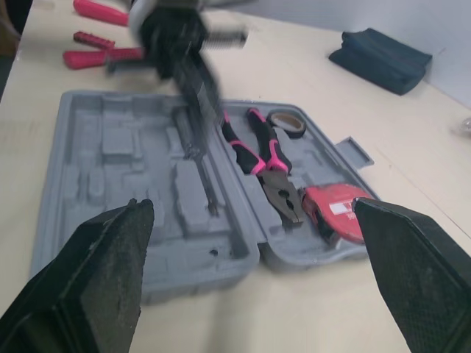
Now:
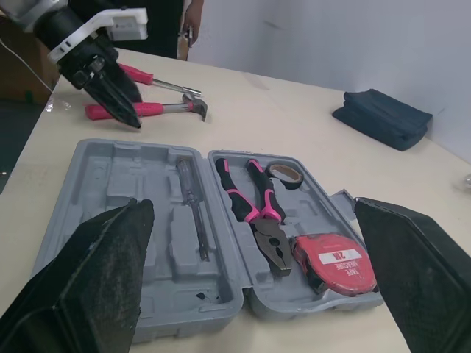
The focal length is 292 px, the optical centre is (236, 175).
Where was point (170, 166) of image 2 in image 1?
[166, 118]
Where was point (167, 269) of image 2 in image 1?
[177, 227]
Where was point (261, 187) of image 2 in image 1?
[265, 138]
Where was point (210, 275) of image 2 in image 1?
[222, 231]
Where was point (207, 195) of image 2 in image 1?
[210, 148]
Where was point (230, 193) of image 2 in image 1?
[234, 145]
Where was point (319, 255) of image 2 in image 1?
[330, 206]
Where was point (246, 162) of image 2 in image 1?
[246, 112]
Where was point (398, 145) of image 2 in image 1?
[397, 89]
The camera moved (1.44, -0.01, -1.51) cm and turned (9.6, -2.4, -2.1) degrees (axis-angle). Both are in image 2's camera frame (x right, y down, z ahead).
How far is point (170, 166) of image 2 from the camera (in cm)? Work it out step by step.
Match in image 1: (166, 118)
Lens distortion: small
Corrected for the turn = (166, 118) rotated by (-9.6, 2.4, 2.1) degrees = (181, 166)
Parallax in x = 181 - 170 = 11 px
Pixels from centre = 181 - 236 = -55 px
Depth = (focal length · move right - pixels from centre · move ahead) / parallax = (292 · 1.44 - (-55) · (-1.51)) / 11 = (420.48 - 83.05) / 11 = 337.43 / 11 = 30.7 cm
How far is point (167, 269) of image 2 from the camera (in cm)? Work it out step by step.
Match in image 1: (177, 227)
Lens distortion: small
Corrected for the turn = (177, 227) rotated by (-9.6, 2.4, 2.1) degrees = (184, 277)
Parallax in x = 184 - 167 = 17 px
Pixels from centre = 184 - 236 = -52 px
Depth = (focal length · move right - pixels from centre · move ahead) / parallax = (292 · 1.44 - (-52) · (-1.51)) / 17 = (420.48 - 78.52) / 17 = 341.96 / 17 = 20.1 cm
